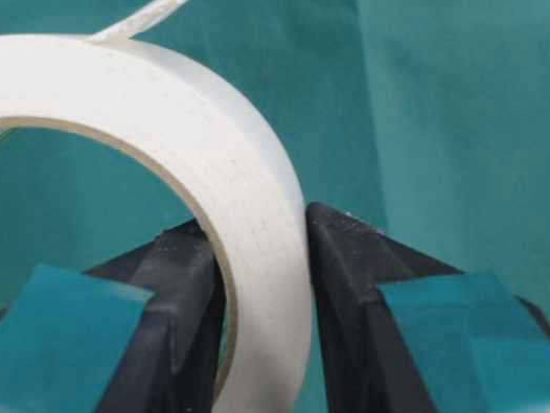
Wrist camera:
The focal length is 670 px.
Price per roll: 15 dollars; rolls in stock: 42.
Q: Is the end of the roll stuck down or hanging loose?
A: A strip at the top has come away from the roll and is hanging loose.
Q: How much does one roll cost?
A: One roll costs 15 dollars.
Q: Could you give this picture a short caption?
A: White roll held between dark gripper fingers
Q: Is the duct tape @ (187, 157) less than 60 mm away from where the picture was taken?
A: No
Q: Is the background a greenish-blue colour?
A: Yes, the surface behind everything is a teal, greenish-blue colour.
